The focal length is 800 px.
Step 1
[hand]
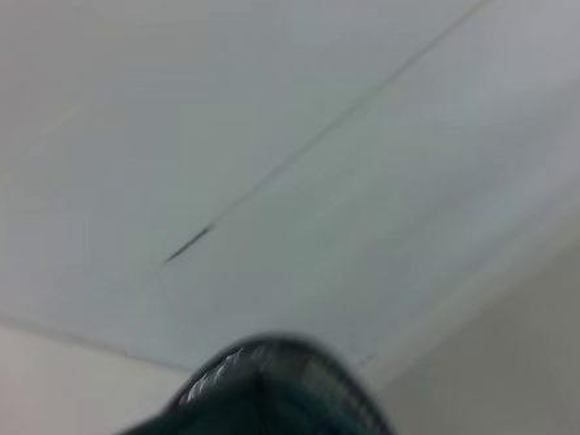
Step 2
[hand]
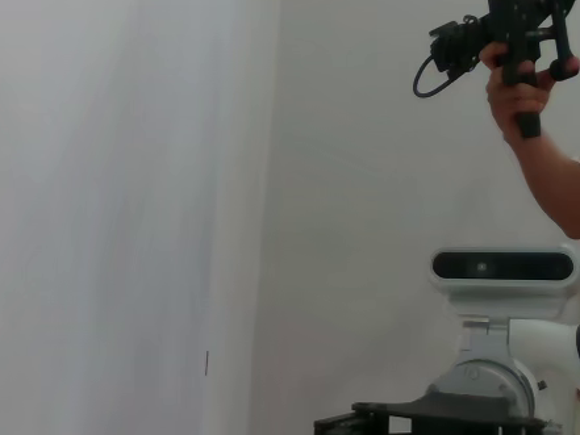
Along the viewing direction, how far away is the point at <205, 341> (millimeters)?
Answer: Seen from the camera, the point at <205, 341> lies at a depth of 1258 millimeters.
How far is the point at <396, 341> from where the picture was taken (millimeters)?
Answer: From the lens, the point at <396, 341> is about 1525 millimeters away.
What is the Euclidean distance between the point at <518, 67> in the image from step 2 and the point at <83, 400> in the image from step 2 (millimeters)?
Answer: The real-world distance between the point at <518, 67> in the image from step 2 and the point at <83, 400> in the image from step 2 is approximately 637 millimeters.
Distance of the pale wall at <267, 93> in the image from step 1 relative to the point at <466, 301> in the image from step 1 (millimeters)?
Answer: The estimated distance from the pale wall at <267, 93> in the image from step 1 to the point at <466, 301> in the image from step 1 is 924 millimeters.
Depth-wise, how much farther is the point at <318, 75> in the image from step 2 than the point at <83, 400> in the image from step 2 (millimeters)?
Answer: Taking the point at <83, 400> in the image from step 2 as the reference, the point at <318, 75> in the image from step 2 is farther away by 731 millimeters.
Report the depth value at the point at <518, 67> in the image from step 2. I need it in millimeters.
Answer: The distance between the lens and the point at <518, 67> in the image from step 2 is 984 millimeters.
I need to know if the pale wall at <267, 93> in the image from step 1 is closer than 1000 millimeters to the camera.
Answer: Yes.
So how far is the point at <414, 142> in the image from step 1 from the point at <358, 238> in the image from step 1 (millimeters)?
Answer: The distance from the point at <414, 142> in the image from step 1 to the point at <358, 238> in the image from step 1 is 145 millimeters.
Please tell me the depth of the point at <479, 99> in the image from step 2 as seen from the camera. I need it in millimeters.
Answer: The estimated depth of the point at <479, 99> in the image from step 2 from the camera is 1540 millimeters.
